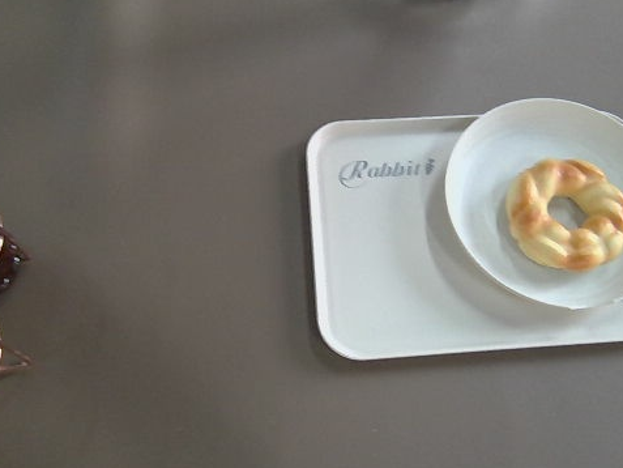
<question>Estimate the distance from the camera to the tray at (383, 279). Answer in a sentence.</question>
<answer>The tray at (383, 279) has a depth from the camera of 50.1 cm.</answer>
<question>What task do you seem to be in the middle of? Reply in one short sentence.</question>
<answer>I seem to be serving or clearing food on a tabletop, though nothing is in my grip that I can see.</answer>
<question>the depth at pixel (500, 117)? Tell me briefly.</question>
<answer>Pixel (500, 117) has a depth from the camera of 54.8 cm.</answer>
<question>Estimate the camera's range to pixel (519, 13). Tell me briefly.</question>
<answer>Measured from the camera, pixel (519, 13) is 62.9 cm away.</answer>
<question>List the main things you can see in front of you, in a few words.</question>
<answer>Tray, white plate, ring-shaped bread, grey surface</answer>
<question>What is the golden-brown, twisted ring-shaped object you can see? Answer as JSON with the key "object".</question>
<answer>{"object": "ring-shaped bread or pastry"}</answer>
